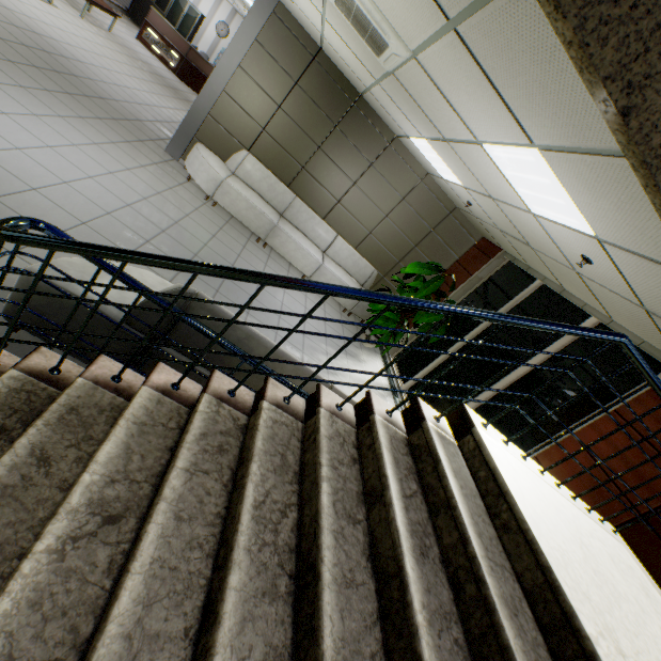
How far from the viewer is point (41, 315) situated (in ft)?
7.00

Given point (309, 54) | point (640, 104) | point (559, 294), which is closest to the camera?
point (640, 104)

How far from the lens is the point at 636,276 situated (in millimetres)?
2807

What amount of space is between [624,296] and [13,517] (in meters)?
4.78

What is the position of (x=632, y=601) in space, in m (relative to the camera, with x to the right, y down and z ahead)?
(1.78, 1.60, 2.01)

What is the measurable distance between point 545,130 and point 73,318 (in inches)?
130

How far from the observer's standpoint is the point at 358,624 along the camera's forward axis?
1249 mm

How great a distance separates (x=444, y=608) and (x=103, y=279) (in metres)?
2.69

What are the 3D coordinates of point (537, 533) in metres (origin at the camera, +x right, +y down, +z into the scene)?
(1.00, 0.98, 1.66)

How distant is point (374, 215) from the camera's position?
24.8 feet

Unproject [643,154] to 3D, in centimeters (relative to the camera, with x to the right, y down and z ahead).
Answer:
(141, -79, 154)

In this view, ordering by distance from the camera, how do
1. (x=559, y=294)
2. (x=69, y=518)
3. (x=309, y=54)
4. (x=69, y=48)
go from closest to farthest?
1. (x=69, y=518)
2. (x=559, y=294)
3. (x=309, y=54)
4. (x=69, y=48)

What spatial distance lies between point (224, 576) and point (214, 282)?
3967mm

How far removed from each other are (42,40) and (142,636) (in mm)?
9305

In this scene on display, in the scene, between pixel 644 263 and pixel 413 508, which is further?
pixel 644 263

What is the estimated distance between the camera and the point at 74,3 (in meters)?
9.63

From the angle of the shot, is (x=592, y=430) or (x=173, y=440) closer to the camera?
(x=173, y=440)

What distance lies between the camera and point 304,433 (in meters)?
2.07

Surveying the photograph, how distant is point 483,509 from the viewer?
1838 mm

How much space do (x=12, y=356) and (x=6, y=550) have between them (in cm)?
127

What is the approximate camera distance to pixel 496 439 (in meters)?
2.34

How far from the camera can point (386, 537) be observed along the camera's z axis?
5.07 ft

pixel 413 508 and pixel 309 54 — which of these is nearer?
pixel 413 508
